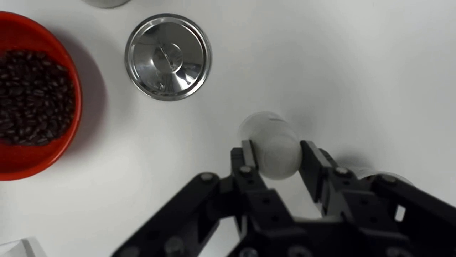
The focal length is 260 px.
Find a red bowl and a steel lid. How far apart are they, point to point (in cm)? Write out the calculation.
Red bowl: pixel (24, 160), depth ≈ 28.6 cm
Steel lid: pixel (168, 54), depth ≈ 30.2 cm
Gap in the image plane ≈ 19.5 cm
Depth gap = 30.2 − 28.6 = 1.6 cm
Distance = √(gap in the image plane² + depth gap²) = √(19.5² + 1.6²) = 19.6 cm
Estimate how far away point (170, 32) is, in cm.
30.0
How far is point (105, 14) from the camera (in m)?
0.300
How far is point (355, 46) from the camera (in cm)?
30.3
